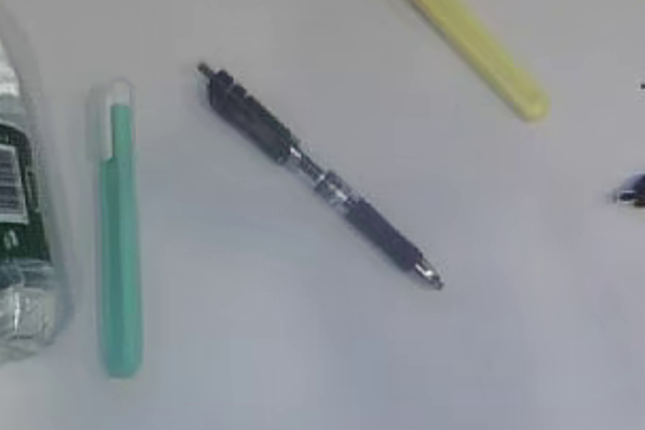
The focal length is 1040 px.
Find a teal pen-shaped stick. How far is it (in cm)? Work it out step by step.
Location: (119, 219)
Endpoints: (119, 81), (122, 378)
Size in pixels = √((122 − 119)² + (378 − 81)²) = 297 px
Real size ≈ 13.1 cm
Depth = focal length × real size ÷ size in pixels = 1040 × 13.1 ÷ 297 = 45.9 cm
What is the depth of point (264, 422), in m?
0.438
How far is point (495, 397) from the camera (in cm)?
46.1
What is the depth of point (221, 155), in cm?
46.7
